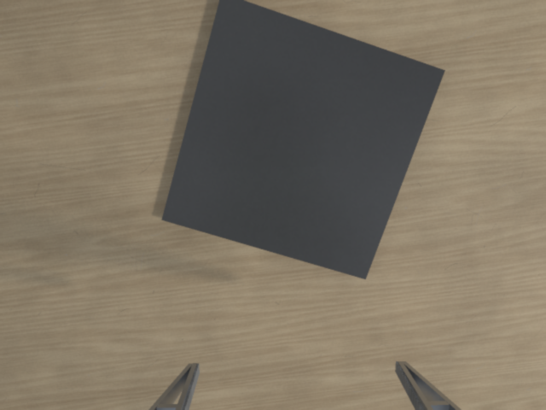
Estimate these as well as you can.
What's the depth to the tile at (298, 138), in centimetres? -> 17.0 cm or so.
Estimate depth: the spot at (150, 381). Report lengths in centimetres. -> Approximately 19.7 cm.
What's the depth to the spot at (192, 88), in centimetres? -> 16.9 cm or so.
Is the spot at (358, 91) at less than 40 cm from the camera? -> Yep
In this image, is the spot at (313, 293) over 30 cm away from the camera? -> Nope
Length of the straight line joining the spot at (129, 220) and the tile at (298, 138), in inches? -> 3.6 in
